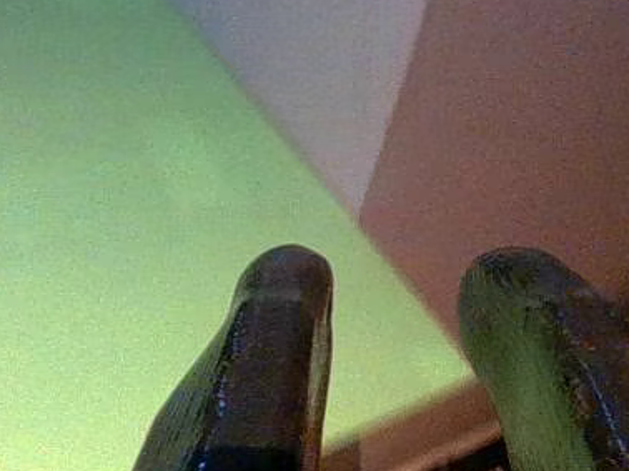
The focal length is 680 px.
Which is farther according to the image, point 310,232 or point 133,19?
point 133,19

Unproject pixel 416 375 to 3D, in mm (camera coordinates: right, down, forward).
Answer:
(54, 73, 349)

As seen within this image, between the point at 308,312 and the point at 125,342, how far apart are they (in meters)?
0.265

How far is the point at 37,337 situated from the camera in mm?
319

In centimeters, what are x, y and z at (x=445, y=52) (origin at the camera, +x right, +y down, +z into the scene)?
(7.2, -10.0, 36.4)

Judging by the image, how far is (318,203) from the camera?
0.441 meters

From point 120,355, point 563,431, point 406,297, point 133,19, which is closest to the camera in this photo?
point 563,431

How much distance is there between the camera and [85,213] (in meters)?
0.388

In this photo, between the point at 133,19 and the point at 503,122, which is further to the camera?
the point at 133,19

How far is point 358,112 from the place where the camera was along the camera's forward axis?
0.405 meters

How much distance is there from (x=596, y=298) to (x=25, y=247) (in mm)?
336

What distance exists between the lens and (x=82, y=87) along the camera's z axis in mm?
486

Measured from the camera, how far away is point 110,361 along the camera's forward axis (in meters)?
0.317

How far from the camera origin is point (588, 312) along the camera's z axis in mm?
74

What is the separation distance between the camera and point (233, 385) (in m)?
0.067

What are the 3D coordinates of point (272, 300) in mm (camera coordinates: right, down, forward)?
(-5, 8, 82)

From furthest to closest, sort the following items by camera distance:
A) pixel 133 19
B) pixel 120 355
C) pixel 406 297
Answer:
pixel 133 19 > pixel 406 297 > pixel 120 355

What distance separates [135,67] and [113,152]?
4.42 inches

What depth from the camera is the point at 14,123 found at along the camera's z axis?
0.437 m

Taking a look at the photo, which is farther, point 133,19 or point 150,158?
point 133,19

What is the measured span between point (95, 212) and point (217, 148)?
104 mm

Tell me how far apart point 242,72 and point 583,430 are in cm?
49.7

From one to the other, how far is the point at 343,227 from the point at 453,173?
82 millimetres
